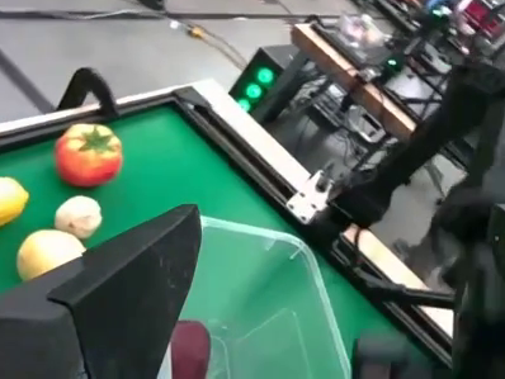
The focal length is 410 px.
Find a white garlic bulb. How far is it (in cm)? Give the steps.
Position in the image: (76, 213)
Edges: (59, 207), (99, 224)
Apparent size = sqrt((99 - 59)^2 + (224 - 207)^2) = 43 px
Actual size ≈ 4.5 cm
Distance from the camera = focal length * actual size / apparent size = 410 * 4.5 / 43 = 42.9 cm
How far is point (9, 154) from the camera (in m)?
0.49
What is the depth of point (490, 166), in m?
0.39
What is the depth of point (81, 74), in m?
0.63
